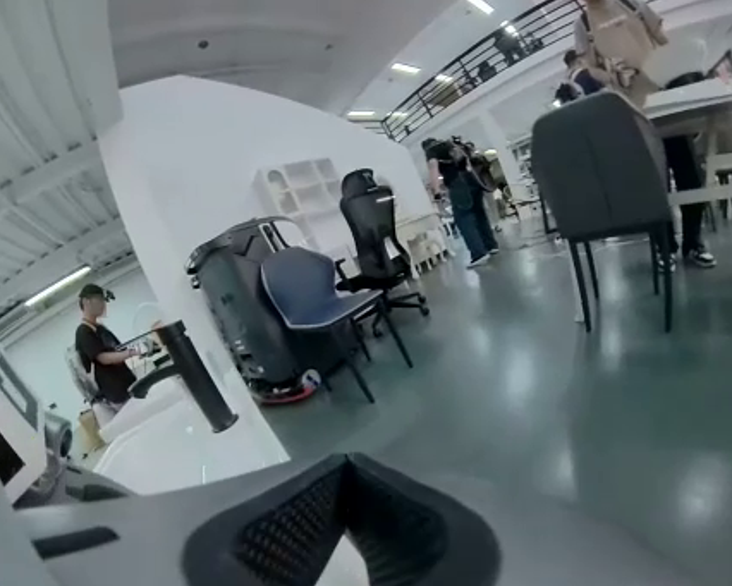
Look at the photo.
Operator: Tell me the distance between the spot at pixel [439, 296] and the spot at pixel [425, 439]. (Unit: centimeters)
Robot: 153.7
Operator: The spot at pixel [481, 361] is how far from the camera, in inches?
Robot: 40.4
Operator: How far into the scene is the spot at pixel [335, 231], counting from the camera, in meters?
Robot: 2.883
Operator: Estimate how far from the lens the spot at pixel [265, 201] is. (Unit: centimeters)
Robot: 253.4
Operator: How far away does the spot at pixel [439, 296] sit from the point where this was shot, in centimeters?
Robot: 215.2
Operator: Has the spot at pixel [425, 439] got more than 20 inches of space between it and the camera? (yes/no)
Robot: yes
